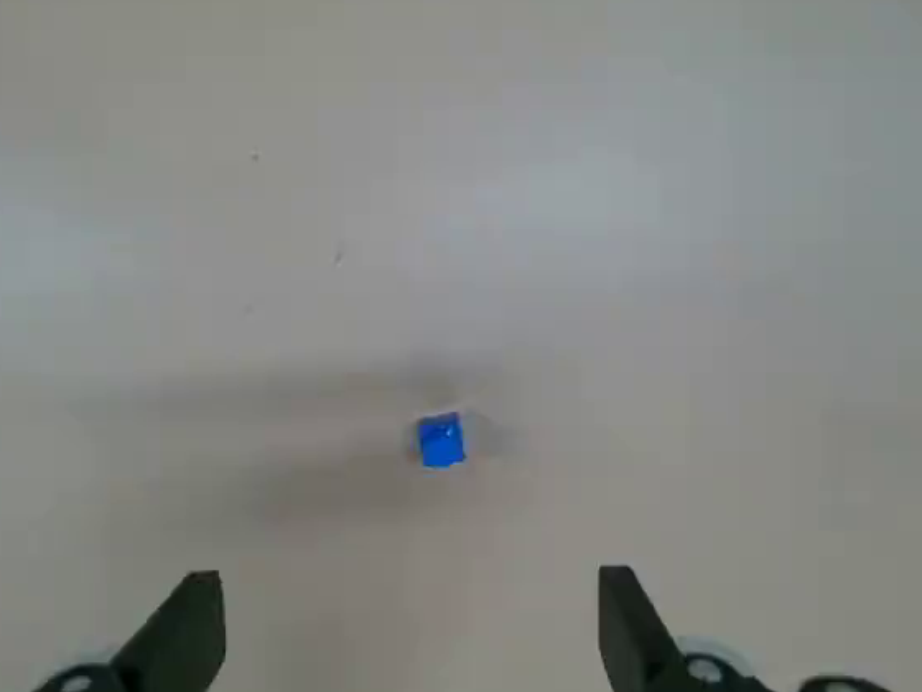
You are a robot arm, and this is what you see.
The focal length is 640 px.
Please work out how wide the blue block at [440, 435] is. (Unit: m) Return JSON.
=> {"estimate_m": 0.034}
